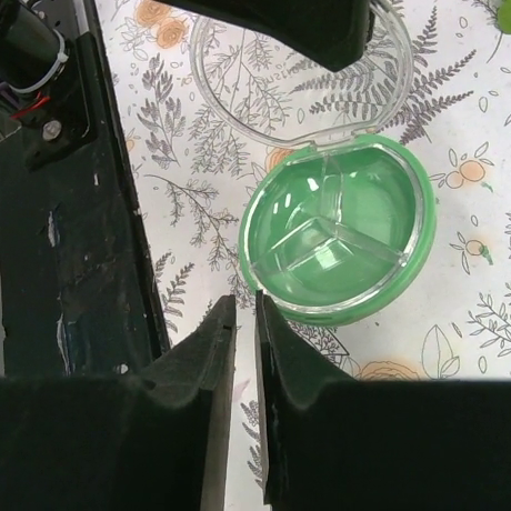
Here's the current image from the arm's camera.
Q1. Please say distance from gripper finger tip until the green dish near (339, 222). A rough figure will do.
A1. 5 cm

